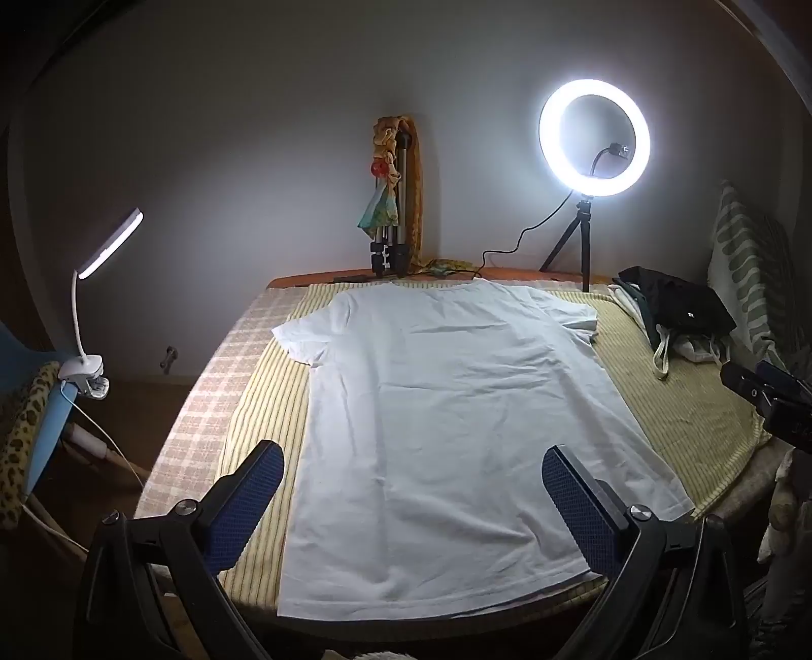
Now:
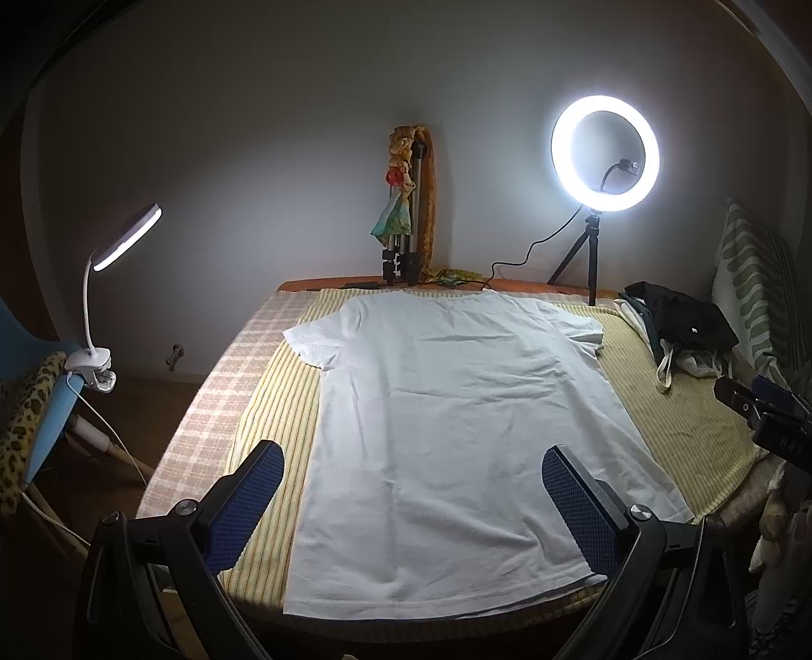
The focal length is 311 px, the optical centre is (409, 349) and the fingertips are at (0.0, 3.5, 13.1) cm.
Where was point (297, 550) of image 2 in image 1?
[289, 551]
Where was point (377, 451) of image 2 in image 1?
[367, 448]
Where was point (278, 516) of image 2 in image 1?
[270, 517]
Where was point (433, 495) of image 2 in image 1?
[425, 491]
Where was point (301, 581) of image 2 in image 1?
[294, 582]
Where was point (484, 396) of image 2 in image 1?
[476, 388]
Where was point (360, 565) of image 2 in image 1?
[352, 565]
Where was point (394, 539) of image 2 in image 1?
[385, 537]
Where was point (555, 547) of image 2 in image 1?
[552, 541]
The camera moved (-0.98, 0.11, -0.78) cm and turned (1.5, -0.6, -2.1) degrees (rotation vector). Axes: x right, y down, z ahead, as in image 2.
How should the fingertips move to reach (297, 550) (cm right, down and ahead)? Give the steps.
Match in image 1: (289, 551)
Lens distortion: too large to triangulate
Depth ≈ 21.9 cm
Right of the camera ≈ -9.9 cm
Down from the camera ≈ 17.7 cm
Offset = (right, down, depth) - fingertips = (-9.9, 17.7, 21.9) - (0.0, 3.5, 13.1) = (-9.9, 14.2, 8.8) cm
Between the fingers? no
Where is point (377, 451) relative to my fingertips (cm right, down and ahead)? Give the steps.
Match in image 1: (367, 448)
Lens distortion: small
Corrected for the turn = (367, 448) rotated by (-1.5, 0.6, 2.1) degrees = (366, 455)
Shift in x = 366 - 377 = -11 px
Pixels from centre = 366 - 409 = -43 px
Depth = (focal length · move right - pixels from centre · move ahead) / shift = (311 · (-0.98) - (-43) · (-0.78)) / (-11) = (-304.78 - 33.54) / (-11) = -338.32 / (-11) = 30.8 cm
Right of the camera ≈ -3.3 cm
Down from the camera ≈ 10.5 cm
Offset = (right, down, depth) - fingertips = (-3.3, 10.5, 30.8) - (0.0, 3.5, 13.1) = (-3.3, 7.0, 17.7) cm
Between the fingers? no
